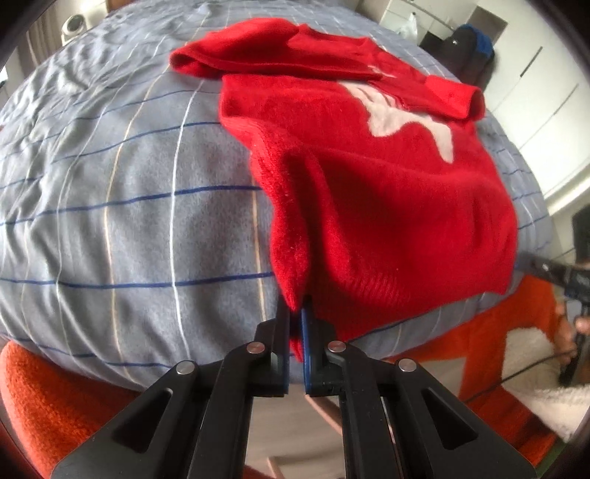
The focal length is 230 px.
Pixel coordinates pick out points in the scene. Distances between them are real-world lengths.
Please give distance of point column 150, row 229 from point column 312, row 229. Tell me briefly.
Just about 95 millimeters.

Please give distance of point column 198, row 280 from point column 181, row 375. Tell me briefly.
Just about 66 millimeters.

Please give distance of point column 319, row 99 from point column 291, row 303. Tell me briefly.
Just about 154 millimeters.

Does point column 291, row 303 fall at a range of less than 200 millimeters from the camera? Write 1 for yes and 0 for no.
1

